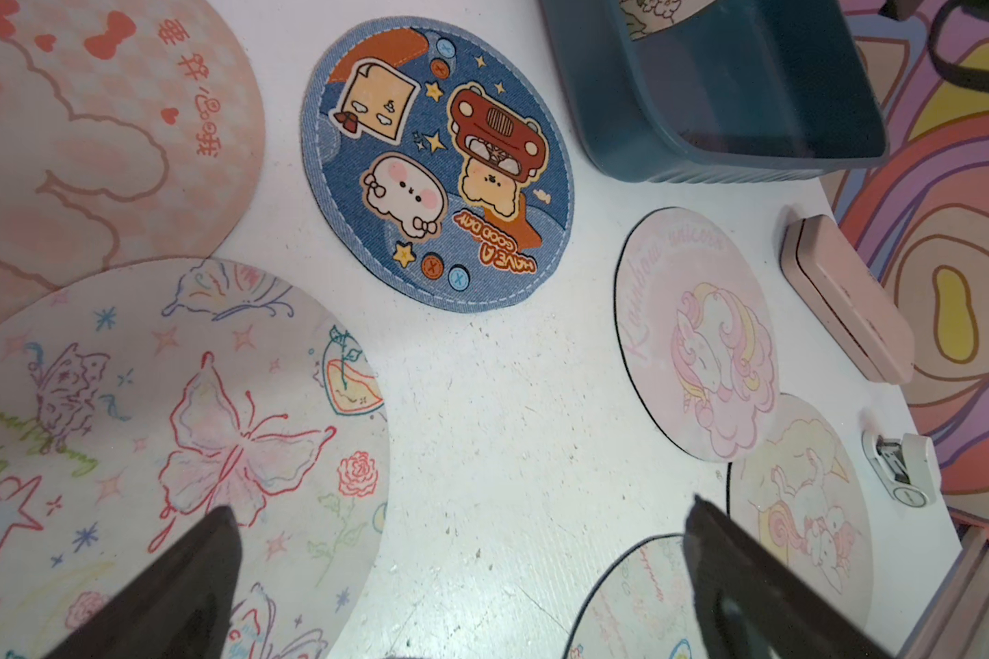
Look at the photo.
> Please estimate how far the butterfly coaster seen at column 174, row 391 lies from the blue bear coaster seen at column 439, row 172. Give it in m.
Around 0.170 m.
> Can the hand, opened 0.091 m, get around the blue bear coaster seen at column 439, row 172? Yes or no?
No.
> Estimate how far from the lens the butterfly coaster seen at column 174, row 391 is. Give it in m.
0.189 m.
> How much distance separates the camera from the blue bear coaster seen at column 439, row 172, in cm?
The camera is 27.5 cm from the blue bear coaster seen at column 439, row 172.
